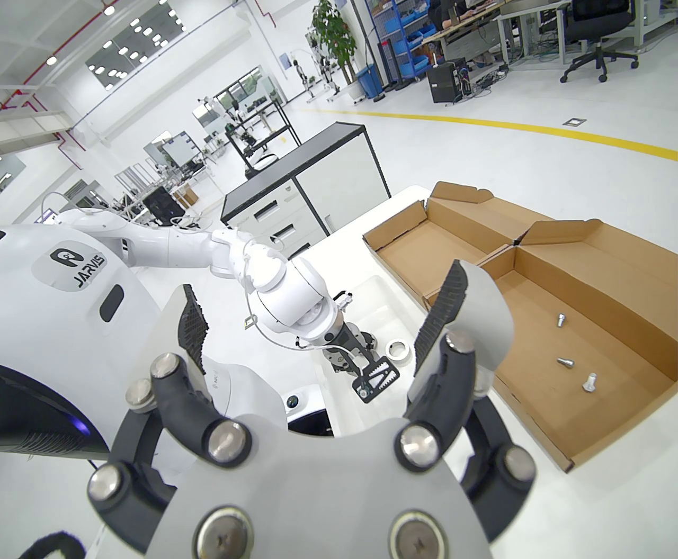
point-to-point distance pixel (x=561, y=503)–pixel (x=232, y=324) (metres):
2.22
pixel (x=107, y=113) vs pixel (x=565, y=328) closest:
pixel (x=565, y=328)
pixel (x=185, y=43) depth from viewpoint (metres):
4.73
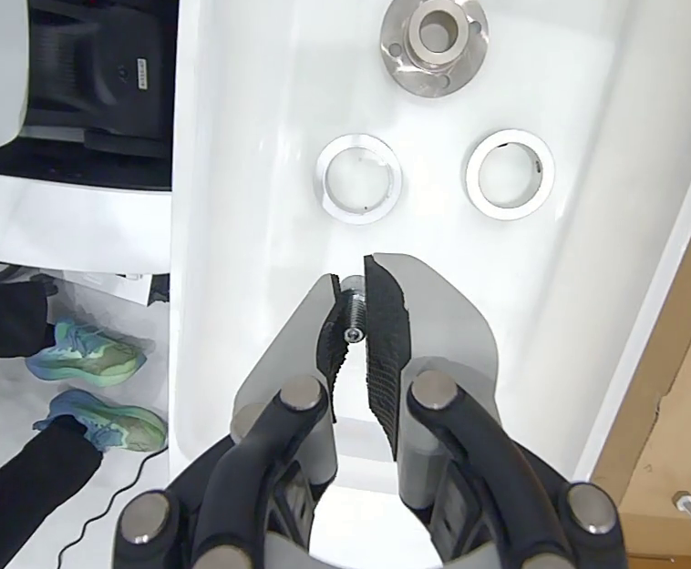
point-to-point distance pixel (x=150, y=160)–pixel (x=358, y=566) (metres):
0.61
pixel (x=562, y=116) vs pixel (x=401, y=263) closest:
pixel (x=401, y=263)
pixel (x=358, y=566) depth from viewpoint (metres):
0.36
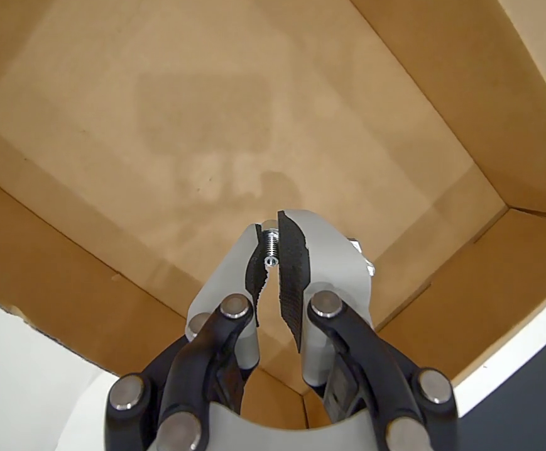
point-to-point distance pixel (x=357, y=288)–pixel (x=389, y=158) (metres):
0.11
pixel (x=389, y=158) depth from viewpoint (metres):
0.18
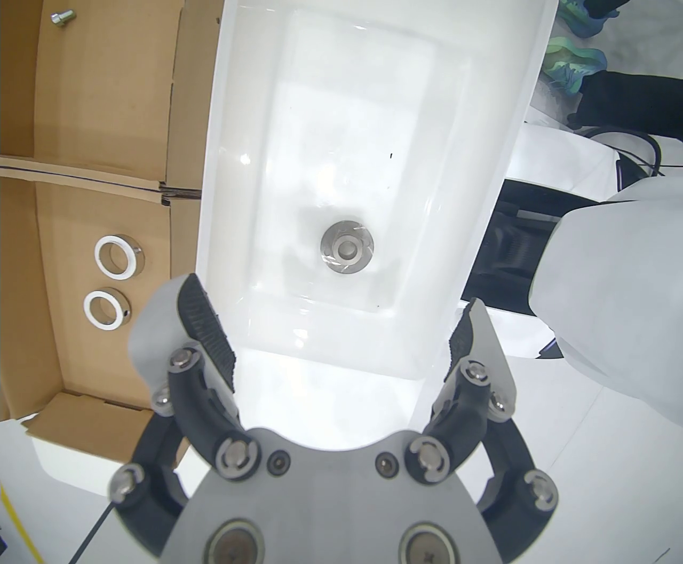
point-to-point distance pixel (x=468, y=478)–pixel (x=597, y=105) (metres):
1.74
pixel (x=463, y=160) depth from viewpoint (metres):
0.25
